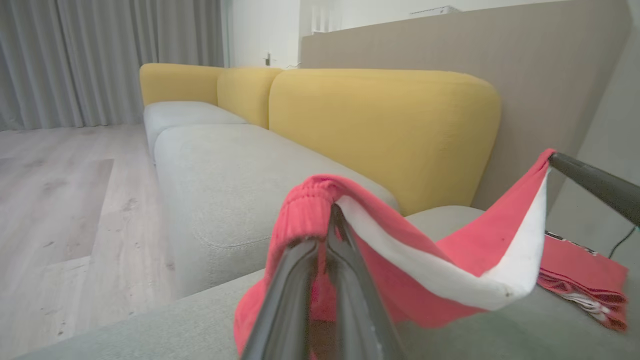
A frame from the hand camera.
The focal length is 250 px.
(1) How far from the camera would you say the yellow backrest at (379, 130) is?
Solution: 0.785 m from the camera.
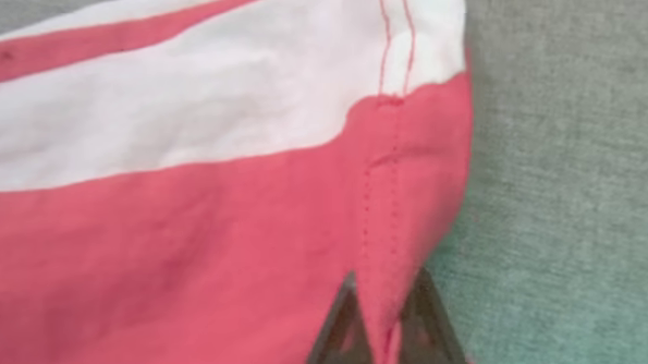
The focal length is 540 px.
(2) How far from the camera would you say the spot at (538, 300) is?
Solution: 0.099 m from the camera.
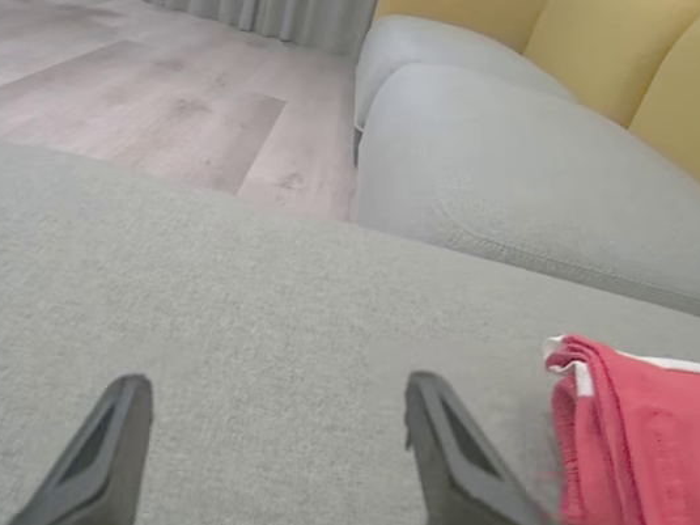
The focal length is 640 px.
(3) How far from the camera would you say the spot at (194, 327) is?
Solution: 0.297 m from the camera.
